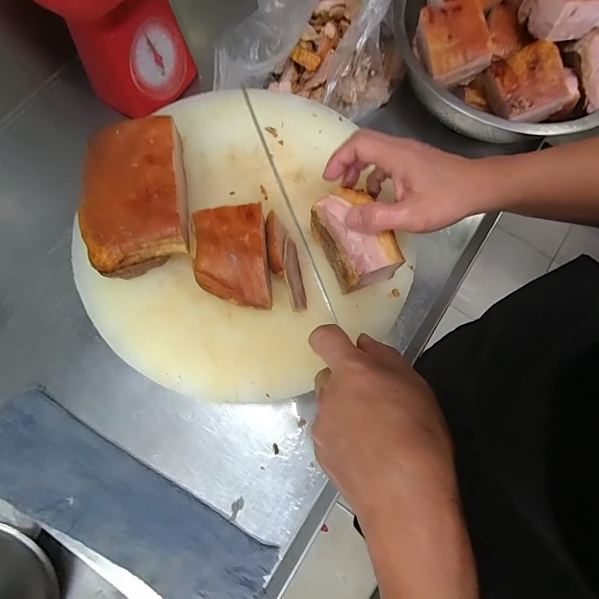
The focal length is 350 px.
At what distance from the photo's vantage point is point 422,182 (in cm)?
28.5

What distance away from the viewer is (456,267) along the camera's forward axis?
0.481m

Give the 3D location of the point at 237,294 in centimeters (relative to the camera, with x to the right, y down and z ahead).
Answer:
(-5.9, -0.5, 33.1)

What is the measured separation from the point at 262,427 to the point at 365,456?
0.258 metres

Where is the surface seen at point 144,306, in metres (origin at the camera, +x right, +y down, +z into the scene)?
(-0.155, 0.007, 0.352)

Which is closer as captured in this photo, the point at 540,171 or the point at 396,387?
the point at 396,387

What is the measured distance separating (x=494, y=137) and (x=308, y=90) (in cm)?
27.7

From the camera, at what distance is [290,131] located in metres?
0.417

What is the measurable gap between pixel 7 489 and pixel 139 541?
0.518 ft

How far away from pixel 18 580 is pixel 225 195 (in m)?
0.736

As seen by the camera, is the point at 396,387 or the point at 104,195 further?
the point at 104,195

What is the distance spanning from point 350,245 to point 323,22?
421mm

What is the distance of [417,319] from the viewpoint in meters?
0.473

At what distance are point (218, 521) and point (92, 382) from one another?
0.739 ft

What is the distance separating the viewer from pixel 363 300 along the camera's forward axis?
0.365m

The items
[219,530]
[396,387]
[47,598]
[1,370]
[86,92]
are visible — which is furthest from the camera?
[47,598]

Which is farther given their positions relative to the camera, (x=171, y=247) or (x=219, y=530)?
(x=219, y=530)

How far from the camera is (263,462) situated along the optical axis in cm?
42.2

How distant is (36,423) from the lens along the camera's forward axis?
416mm

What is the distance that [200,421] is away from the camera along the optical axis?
1.415 feet

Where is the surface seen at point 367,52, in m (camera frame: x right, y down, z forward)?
(0.097, -0.350, 0.499)

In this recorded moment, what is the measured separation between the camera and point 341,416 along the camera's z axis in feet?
0.712

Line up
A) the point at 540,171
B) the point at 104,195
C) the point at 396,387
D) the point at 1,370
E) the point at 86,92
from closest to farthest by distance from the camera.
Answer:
the point at 396,387
the point at 540,171
the point at 104,195
the point at 1,370
the point at 86,92
